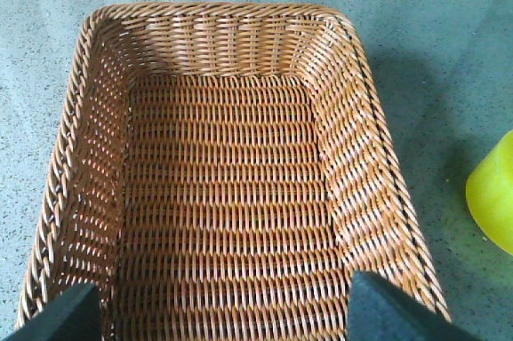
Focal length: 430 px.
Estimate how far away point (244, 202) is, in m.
0.352
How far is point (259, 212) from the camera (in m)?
0.348
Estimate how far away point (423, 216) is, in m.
0.367
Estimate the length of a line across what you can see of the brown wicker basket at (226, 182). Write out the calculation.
True size ≈ 24.0 cm
Opposite edges: (41, 217), (409, 202)
Size in pixels = √((409 - 41)² + (217 - 202)²) = 368 px
